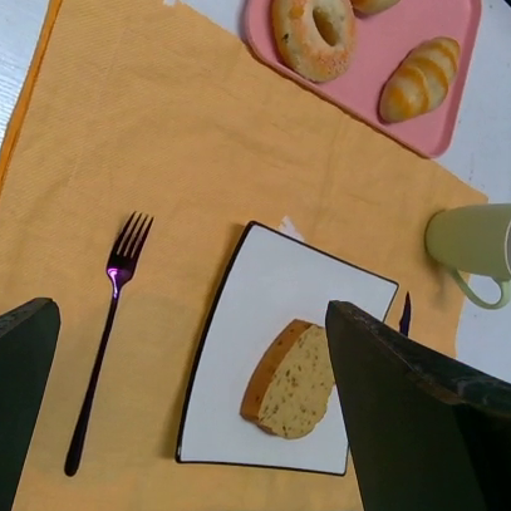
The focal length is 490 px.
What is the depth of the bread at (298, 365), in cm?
44.8
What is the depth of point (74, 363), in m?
0.379
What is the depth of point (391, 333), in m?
0.115
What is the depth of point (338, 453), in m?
0.514
